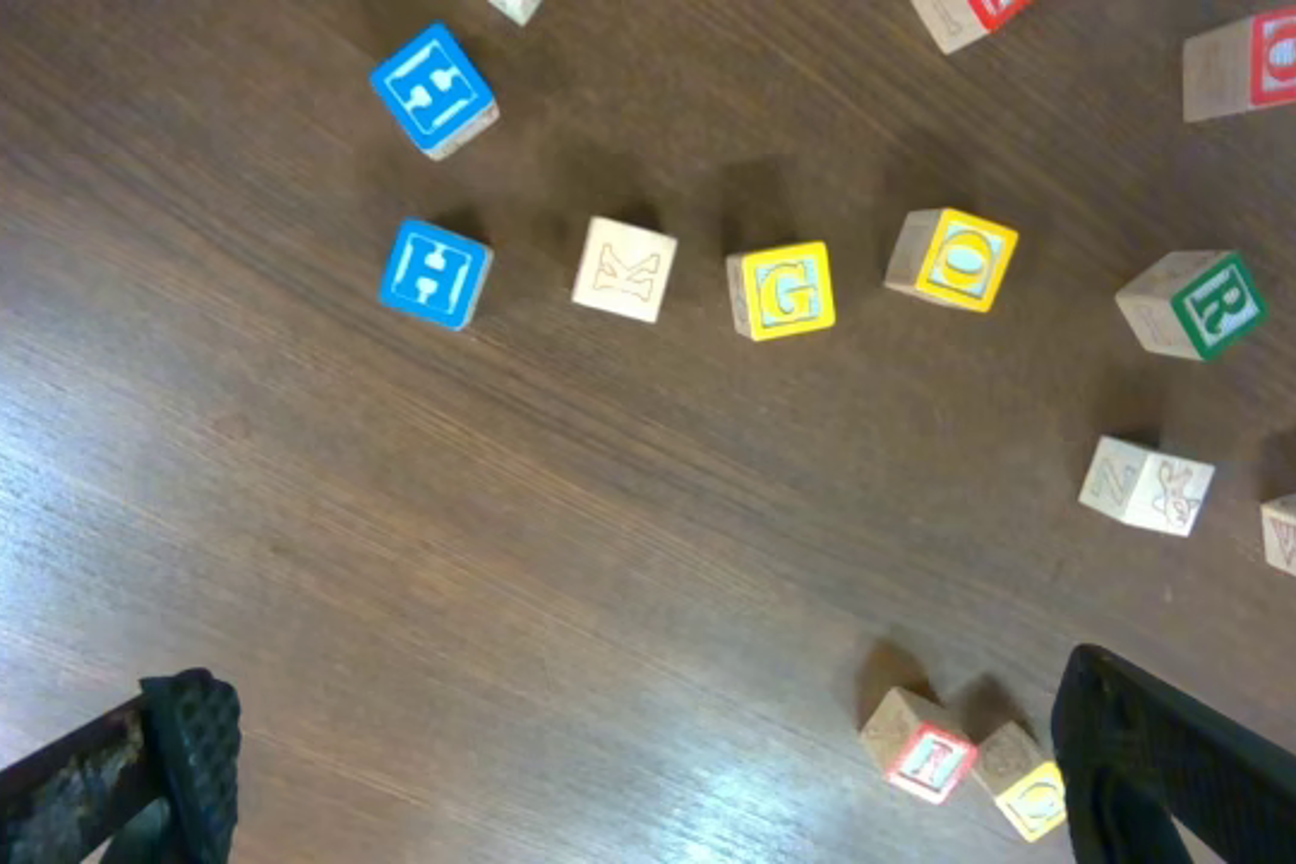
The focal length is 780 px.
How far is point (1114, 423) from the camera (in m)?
0.330
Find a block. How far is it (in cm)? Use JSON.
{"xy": [433, 87], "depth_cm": 25.4}
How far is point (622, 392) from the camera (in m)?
0.311
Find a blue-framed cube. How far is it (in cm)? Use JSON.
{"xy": [442, 262], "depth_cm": 26.6}
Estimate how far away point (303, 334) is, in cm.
29.8
